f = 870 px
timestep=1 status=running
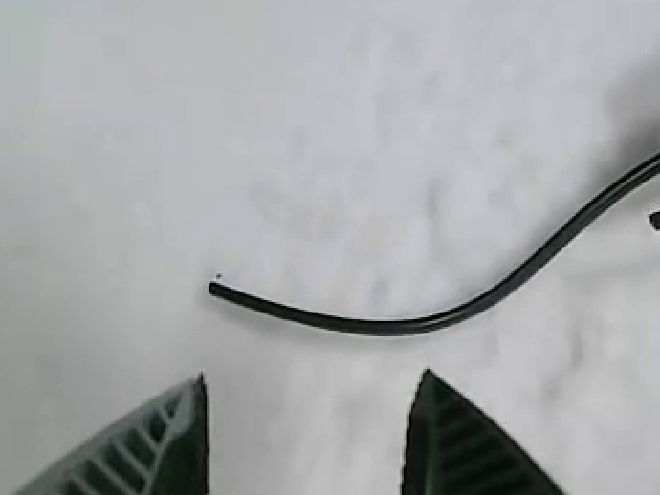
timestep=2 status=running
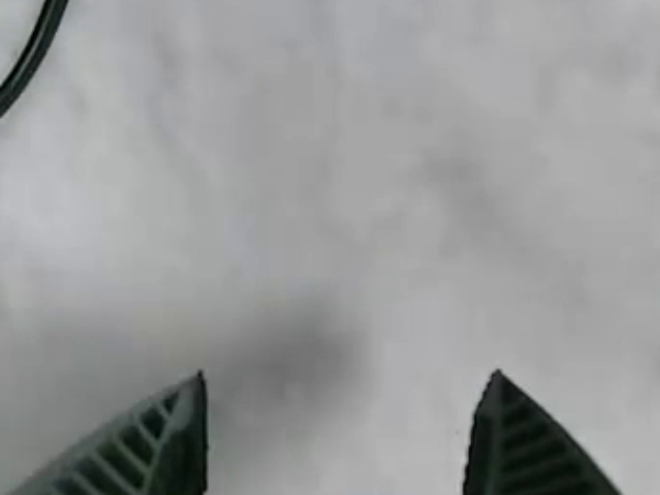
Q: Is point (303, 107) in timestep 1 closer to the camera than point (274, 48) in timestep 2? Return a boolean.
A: False
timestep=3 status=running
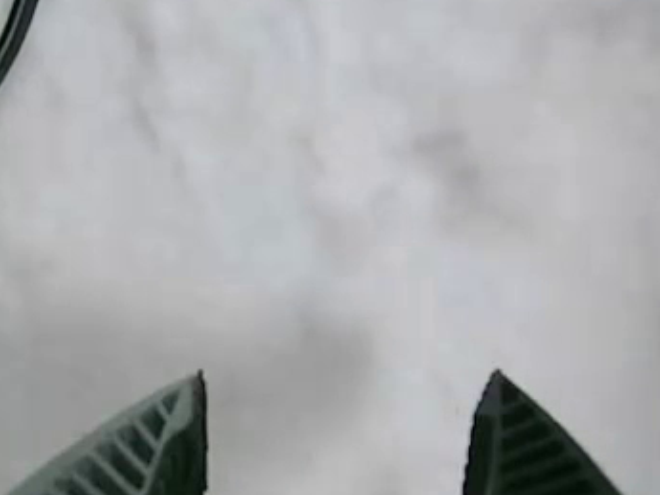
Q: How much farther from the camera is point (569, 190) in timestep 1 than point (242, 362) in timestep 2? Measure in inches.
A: 2.3 inches.
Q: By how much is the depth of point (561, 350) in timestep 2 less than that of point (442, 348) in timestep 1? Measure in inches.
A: 1.8 inches.
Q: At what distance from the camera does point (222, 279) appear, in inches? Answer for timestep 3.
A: Approx. 5.5 inches.
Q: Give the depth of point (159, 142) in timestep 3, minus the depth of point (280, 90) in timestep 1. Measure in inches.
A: -3.1 inches.
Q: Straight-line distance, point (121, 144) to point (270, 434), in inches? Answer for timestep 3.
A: Approx. 2.1 inches.
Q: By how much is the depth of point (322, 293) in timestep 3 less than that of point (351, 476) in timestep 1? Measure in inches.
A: 1.5 inches.
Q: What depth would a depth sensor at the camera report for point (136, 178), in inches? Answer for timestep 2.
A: Approx. 5.6 inches.
